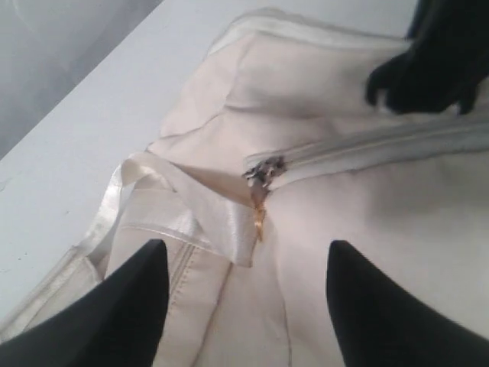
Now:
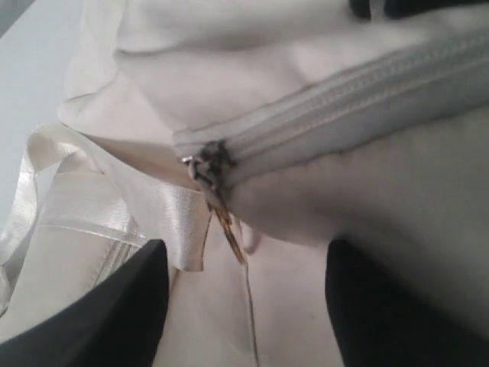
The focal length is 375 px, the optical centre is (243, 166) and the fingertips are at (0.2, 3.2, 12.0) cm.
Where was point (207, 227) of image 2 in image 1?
[257, 234]
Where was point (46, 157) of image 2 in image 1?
[130, 176]
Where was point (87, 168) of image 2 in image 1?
[160, 186]
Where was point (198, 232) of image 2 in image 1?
[250, 237]
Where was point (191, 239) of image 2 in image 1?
[244, 242]
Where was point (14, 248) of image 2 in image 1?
[97, 243]
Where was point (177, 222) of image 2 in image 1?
[236, 229]
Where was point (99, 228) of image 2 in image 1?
[171, 231]
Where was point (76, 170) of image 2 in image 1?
[151, 187]
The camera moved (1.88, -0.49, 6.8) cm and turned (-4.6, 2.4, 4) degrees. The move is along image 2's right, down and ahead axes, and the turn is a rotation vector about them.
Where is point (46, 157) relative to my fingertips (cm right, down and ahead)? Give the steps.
In image 1: (130, 176)
Lens distortion: small
Without the rotation = (130, 176) rotated by (4.6, -2.4, -4) degrees = (113, 154)
Shift in x = 113 - 46 = 67 px
Pixels from centre = 113 - 243 = -130 px
Depth = (focal length * move right - pixels from centre * move ahead) / shift = (375 * 1.88 - (-130) * 6.8) / 67 = (705 - (-884)) / 67 = 1589 / 67 = 23.7 cm
Right of the camera ≈ -12.3 cm
Down from the camera ≈ -0.6 cm
From the fingertips = (right, down, depth) - fingertips = (-12.3, -0.6, 23.7) - (0.2, 3.2, 12.0) = (-12.5, -3.8, 11.7) cm
Between the fingers? no
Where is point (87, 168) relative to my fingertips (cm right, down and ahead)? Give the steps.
In image 1: (160, 186)
Lens distortion: small
Without the rotation = (160, 186) rotated by (4.6, -2.4, -4) degrees = (144, 162)
Shift in x = 144 - 87 = 57 px
Pixels from centre = 144 - 243 = -99 px
Depth = (focal length * move right - pixels from centre * move ahead) / shift = (375 * 1.88 - (-99) * 6.8) / 57 = (705 - (-673.2)) / 57 = 1378.2 / 57 = 24.2 cm
Right of the camera = (x - centre x) * depth / focal length = (87 - 243) * 24.2 / 375 = -10.1 cm
Down from the camera = (y - centre y) * depth / focal length = (168 - 166) * 24.2 / 375 = 0.1 cm
From the fingertips = (right, down, depth) - fingertips = (-10.1, 0.1, 24.2) - (0.2, 3.2, 12.0) = (-10.3, -3.1, 12.2) cm
Between the fingers? no
